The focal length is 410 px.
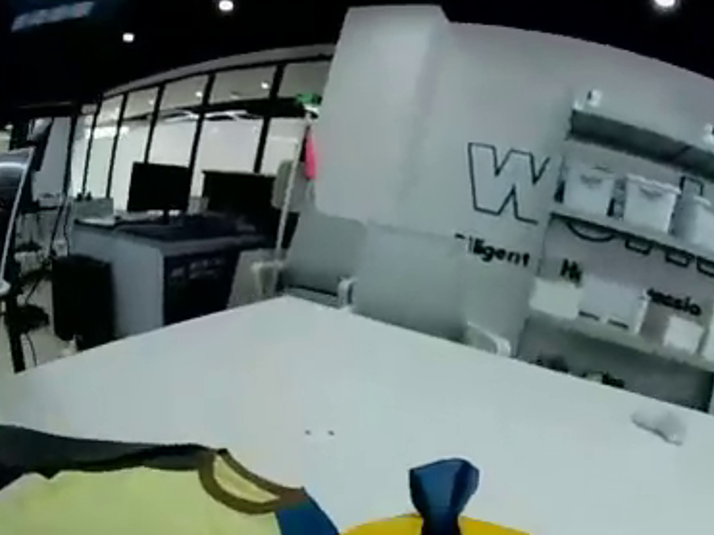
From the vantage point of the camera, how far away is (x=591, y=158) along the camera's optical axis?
7.316ft

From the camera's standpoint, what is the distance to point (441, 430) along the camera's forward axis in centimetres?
58.5

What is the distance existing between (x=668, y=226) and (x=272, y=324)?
184.7 cm

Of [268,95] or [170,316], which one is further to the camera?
[268,95]

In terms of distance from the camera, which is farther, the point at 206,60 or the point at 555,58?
the point at 206,60

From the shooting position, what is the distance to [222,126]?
4.14 m

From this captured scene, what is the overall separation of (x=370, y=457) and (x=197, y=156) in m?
4.50

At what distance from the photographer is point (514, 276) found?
251.3 cm

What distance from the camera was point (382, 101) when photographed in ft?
8.57

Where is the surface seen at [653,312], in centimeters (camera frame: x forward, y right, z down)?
(178.7, 160.2, 19.9)

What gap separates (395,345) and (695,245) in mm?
1649

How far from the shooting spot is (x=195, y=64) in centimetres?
425.7

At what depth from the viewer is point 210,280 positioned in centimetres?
246.1

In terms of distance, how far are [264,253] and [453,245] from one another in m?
1.43

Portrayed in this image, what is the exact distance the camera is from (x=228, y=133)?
13.447 ft

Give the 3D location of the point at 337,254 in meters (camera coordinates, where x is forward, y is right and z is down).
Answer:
(2.575, -0.122, -0.080)

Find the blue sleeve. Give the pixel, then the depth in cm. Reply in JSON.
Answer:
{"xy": [445, 493], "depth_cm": 10.1}

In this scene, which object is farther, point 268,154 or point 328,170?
point 268,154
